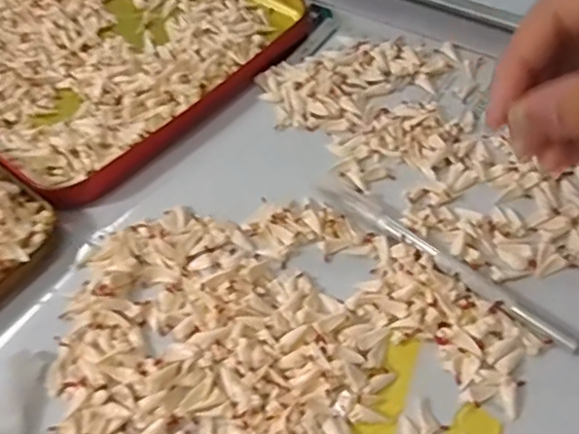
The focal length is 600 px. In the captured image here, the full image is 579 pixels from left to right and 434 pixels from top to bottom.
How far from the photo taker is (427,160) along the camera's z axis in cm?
30.6

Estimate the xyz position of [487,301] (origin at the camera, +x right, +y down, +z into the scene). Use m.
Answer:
(0.086, 0.037, 0.253)

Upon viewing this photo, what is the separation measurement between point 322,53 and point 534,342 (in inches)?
8.39

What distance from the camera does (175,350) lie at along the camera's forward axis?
9.95 inches

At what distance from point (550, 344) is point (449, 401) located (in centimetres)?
4.9

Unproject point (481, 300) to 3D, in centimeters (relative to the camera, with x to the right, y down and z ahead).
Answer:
(8.4, 3.7, 25.6)

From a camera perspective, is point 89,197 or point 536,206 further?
point 89,197

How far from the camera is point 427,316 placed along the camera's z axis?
0.819ft

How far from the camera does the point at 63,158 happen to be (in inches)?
13.04

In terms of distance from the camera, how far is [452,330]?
0.247 m

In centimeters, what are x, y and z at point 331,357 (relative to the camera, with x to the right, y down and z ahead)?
(1.8, 5.8, 24.3)

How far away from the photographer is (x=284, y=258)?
11.10 inches

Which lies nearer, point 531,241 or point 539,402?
point 539,402

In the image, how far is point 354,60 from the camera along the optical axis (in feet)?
1.162

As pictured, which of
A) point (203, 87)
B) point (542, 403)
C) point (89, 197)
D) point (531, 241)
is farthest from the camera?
point (203, 87)

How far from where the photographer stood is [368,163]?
1.026ft

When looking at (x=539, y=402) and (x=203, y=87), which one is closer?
(x=539, y=402)

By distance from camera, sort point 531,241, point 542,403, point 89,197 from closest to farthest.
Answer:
point 542,403
point 531,241
point 89,197

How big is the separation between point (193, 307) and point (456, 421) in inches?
4.81

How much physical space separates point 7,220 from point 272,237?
0.130 meters

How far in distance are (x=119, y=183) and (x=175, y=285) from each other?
8.4 cm

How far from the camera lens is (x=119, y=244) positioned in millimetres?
294

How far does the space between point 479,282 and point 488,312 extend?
15 mm
